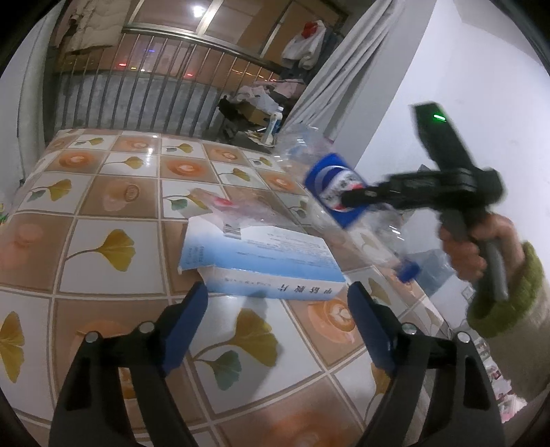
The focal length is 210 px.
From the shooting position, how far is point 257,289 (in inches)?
6.88

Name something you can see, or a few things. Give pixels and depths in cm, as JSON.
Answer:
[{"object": "blue-and-white carton", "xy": [265, 261], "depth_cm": 17.4}, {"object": "bench", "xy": [103, 193], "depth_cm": 18.7}]

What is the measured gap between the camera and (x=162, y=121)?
66.40 inches

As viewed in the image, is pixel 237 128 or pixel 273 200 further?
pixel 237 128

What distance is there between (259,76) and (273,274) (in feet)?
7.630

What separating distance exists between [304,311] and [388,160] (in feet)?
5.307

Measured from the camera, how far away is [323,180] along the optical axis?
0.705 feet

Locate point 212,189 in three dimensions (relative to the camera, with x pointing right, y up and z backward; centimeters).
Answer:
(-9.0, 6.0, -29.3)

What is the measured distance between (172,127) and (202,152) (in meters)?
1.880

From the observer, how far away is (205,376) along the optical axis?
0.105 metres

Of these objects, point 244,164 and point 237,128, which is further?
point 237,128

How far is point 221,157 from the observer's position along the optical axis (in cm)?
41.1

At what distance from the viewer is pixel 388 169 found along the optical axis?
1480mm

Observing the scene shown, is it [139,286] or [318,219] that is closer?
[139,286]

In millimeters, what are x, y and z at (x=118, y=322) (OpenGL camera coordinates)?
(-106, -61, -104)

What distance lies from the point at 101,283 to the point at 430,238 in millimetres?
1808

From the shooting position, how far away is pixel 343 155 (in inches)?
52.69

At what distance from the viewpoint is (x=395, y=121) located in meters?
1.141
